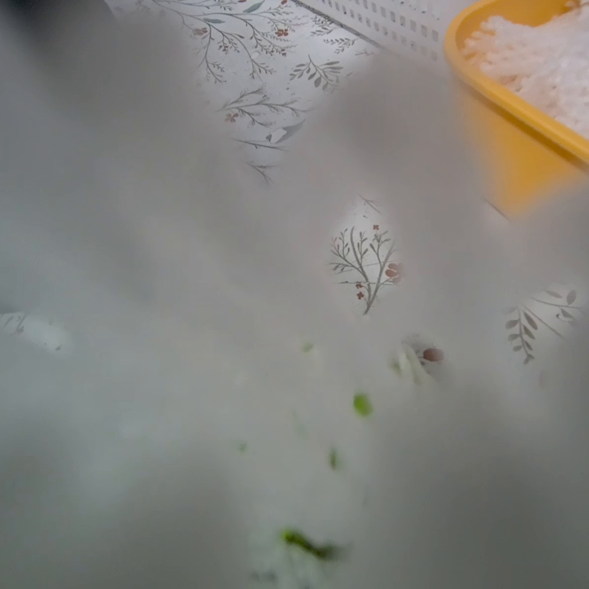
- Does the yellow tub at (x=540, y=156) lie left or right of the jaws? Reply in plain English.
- With the gripper as reference, the yellow tub sits to the right.
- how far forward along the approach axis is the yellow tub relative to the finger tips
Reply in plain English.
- The fingertips would come level with the yellow tub after a forward move of 9.6 cm.
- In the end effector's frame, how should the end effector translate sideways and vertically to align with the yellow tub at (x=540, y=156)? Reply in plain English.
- The in-plane displacement from the gripper axis to the yellow tub at (x=540, y=156) amounts to 9.9 cm right and 7.1 cm up.
